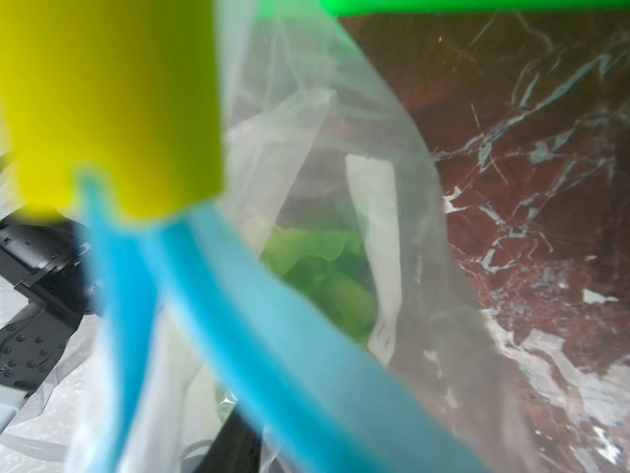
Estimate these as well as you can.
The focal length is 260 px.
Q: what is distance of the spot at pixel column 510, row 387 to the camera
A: The depth is 140 millimeters.
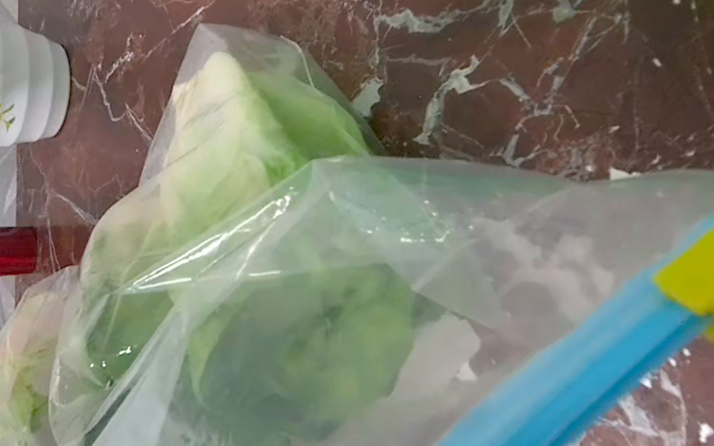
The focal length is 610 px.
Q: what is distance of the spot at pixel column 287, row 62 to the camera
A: The depth is 289 millimeters.
